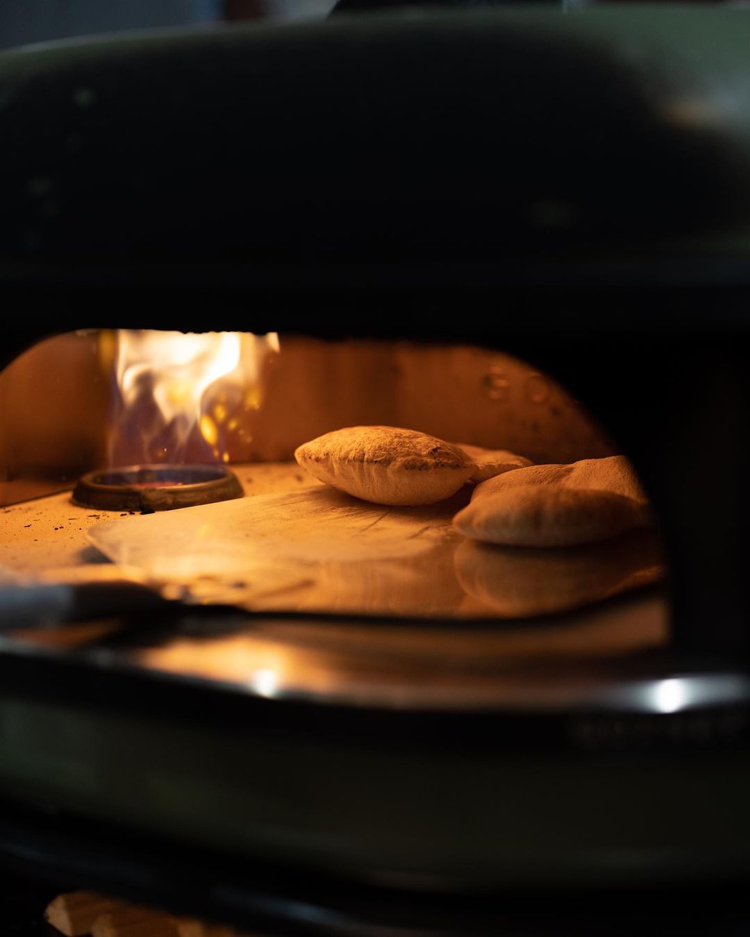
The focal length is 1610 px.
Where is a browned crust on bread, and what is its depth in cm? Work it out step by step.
Pixel: (387, 464)
Edge pixels: (294, 454), (470, 473)
Apparent size = √((470 − 294)² + (473 − 454)²) = 177 px
Physical size ≈ 14.5 cm
Depth = focal length × physical size ÷ apparent size = 1610 × 14.5 ÷ 177 = 131.9 cm
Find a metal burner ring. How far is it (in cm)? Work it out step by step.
Pixel: (155, 487)
Edge pixels: (73, 491), (238, 483)
Apparent size = √((238 − 73)² + (491 − 483)²) = 165 px
Physical size ≈ 14.6 cm
Depth = focal length × physical size ÷ apparent size = 1610 × 14.6 ÷ 165 = 142.5 cm
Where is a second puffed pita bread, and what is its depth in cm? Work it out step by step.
Pixel: (556, 504)
Edge pixels: (455, 517), (644, 494)
Apparent size = √((644 − 455)² + (517 − 494)²) = 190 px
Physical size ≈ 14.2 cm
Depth = focal length × physical size ÷ apparent size = 1610 × 14.2 ÷ 190 = 120.3 cm
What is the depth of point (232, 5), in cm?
183.1
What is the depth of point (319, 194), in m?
0.993
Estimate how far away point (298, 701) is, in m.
1.009
